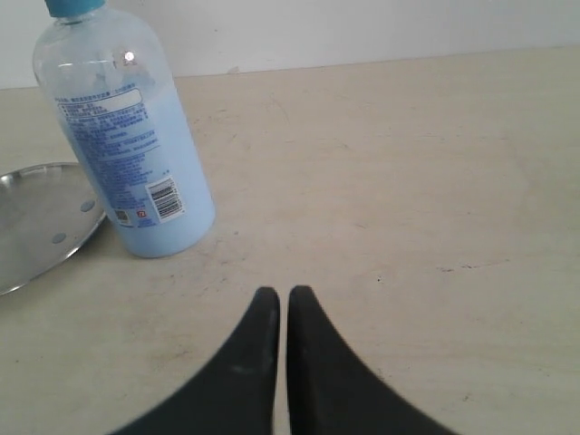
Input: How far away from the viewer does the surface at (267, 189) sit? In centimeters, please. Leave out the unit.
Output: 43.6
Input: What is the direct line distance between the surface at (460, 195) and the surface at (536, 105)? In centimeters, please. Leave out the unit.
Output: 18.1
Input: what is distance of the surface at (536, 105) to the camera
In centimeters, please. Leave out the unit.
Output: 48.4
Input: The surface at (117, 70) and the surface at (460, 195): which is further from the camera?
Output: surface at (460, 195)
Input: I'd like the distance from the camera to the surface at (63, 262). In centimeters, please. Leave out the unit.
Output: 40.1
